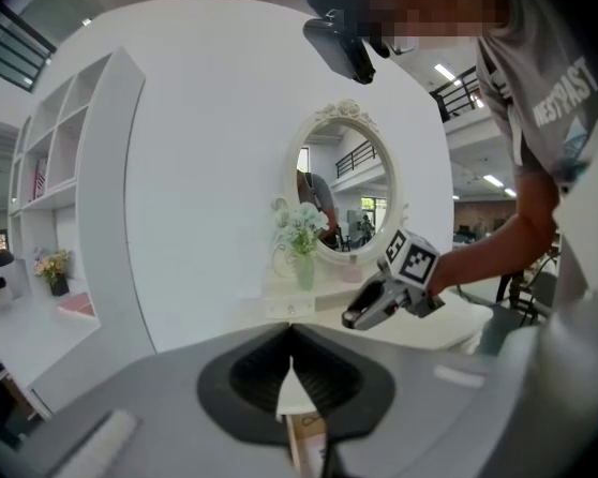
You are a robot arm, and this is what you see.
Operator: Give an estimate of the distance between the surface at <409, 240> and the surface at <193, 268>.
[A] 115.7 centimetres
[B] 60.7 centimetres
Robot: B
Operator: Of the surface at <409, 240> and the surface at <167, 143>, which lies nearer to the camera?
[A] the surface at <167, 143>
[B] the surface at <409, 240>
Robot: B
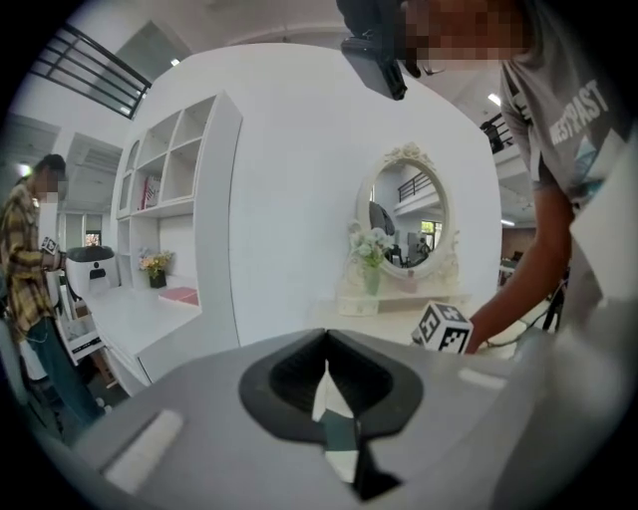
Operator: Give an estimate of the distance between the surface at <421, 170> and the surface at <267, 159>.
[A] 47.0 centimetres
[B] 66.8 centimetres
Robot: B
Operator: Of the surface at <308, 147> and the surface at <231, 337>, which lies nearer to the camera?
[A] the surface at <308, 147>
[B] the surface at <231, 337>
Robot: A
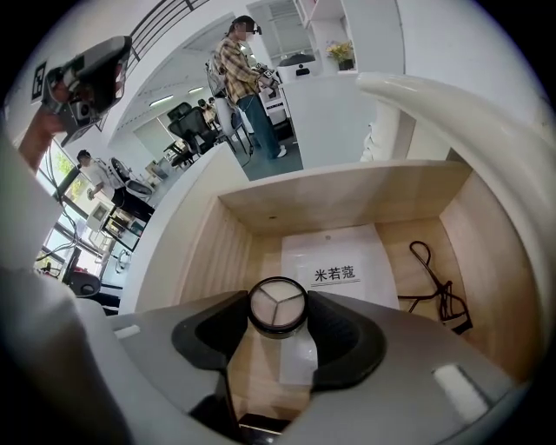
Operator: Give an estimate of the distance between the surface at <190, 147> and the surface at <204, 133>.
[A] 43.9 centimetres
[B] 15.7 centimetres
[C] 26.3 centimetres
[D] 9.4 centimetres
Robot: C
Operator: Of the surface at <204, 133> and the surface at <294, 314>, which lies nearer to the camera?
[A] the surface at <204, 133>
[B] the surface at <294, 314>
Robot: B
